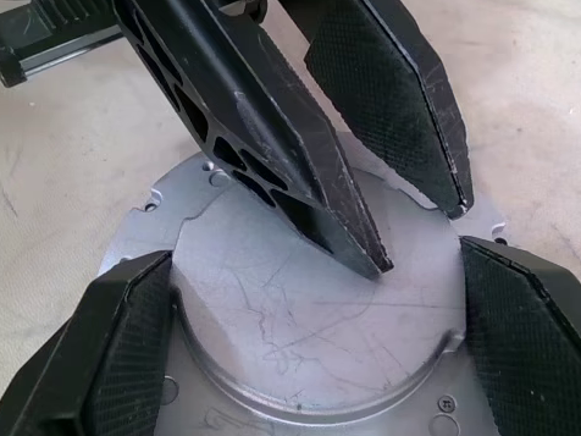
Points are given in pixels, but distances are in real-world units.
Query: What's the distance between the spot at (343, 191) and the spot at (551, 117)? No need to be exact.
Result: My estimate is 11 centimetres.
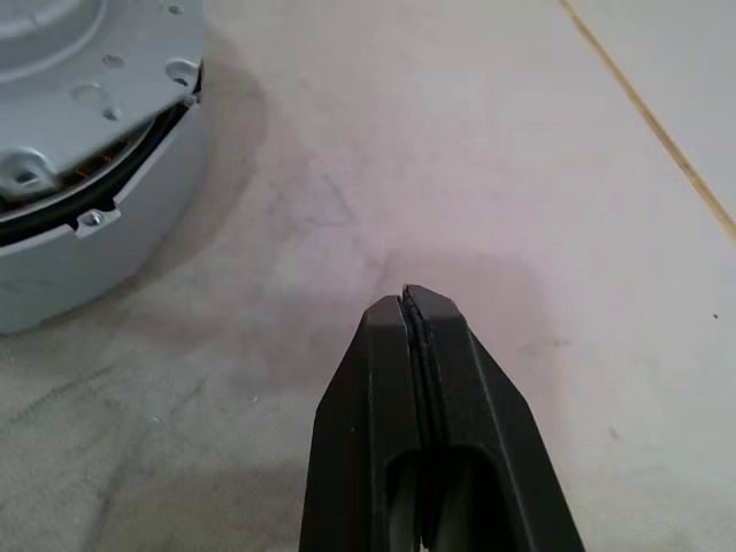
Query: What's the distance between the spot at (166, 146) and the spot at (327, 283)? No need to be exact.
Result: My estimate is 5 centimetres.
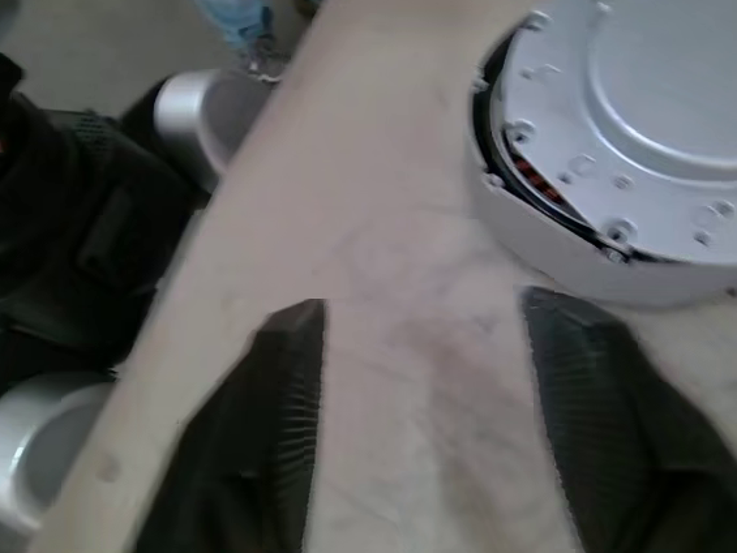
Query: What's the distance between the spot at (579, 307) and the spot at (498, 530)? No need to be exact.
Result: My estimate is 6 centimetres.
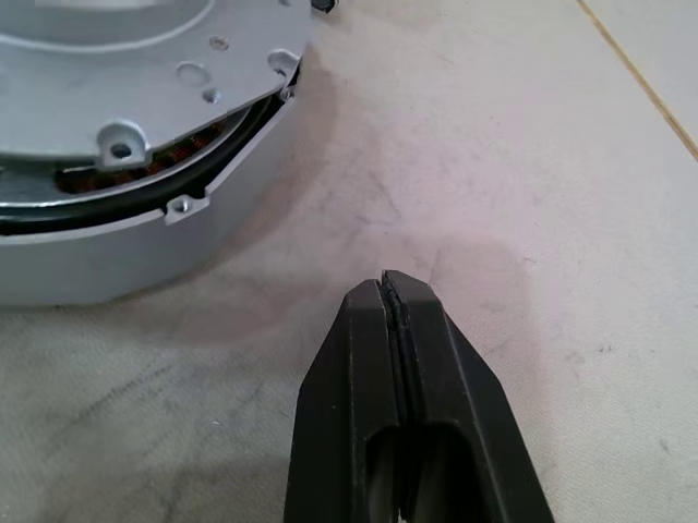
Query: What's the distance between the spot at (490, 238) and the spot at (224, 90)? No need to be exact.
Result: My estimate is 8 centimetres.
